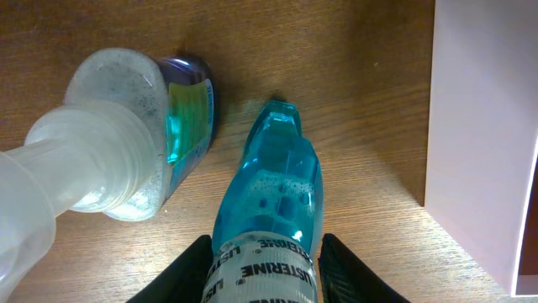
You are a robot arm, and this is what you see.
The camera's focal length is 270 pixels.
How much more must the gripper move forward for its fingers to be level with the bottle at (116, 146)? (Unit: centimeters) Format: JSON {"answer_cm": 1.7}
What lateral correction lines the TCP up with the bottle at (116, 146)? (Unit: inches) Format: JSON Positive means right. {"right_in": -2.1}
